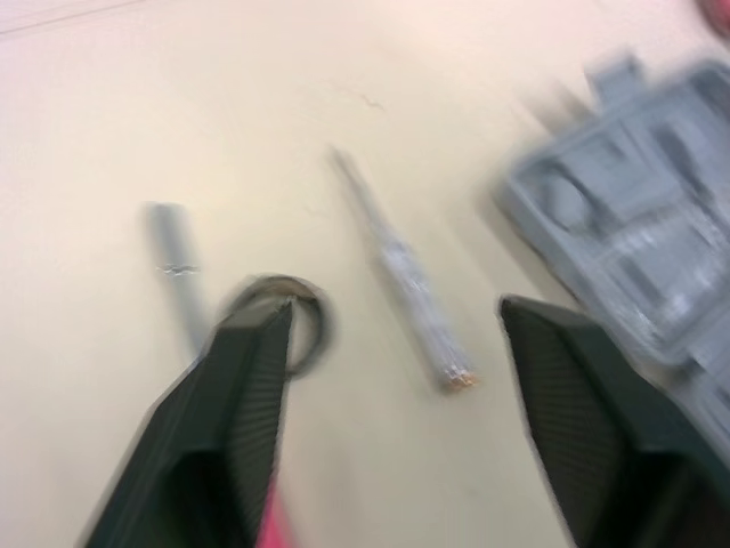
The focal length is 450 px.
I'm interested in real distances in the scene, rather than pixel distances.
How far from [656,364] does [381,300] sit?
0.133 meters

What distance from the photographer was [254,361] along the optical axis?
7.0cm

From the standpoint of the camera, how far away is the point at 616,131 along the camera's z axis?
264 millimetres

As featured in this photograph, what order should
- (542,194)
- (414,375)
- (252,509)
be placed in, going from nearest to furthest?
(252,509), (414,375), (542,194)

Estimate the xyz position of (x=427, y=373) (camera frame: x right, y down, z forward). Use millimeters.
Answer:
(29, 44, 200)

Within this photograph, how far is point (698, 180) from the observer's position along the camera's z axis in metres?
0.251

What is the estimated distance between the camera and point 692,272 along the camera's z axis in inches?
8.99

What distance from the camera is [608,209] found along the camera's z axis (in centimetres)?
23.4

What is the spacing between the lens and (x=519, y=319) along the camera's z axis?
9.3 centimetres

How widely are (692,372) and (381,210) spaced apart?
0.169m

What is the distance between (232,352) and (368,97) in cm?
23.3

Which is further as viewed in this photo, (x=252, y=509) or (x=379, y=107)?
(x=379, y=107)

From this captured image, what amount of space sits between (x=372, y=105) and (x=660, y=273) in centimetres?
18.3

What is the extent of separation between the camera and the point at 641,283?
221 millimetres

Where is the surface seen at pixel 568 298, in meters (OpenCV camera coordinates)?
(0.107, 0.012, 0.229)

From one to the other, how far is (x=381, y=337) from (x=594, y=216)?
0.130 meters

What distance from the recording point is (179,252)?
0.701 feet

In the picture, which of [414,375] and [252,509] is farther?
[414,375]

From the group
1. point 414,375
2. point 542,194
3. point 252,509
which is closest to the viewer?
point 252,509

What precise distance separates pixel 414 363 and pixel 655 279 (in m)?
0.133

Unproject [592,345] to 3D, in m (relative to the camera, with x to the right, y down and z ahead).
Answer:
(0.037, 0.011, 0.070)

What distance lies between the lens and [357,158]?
0.249 m
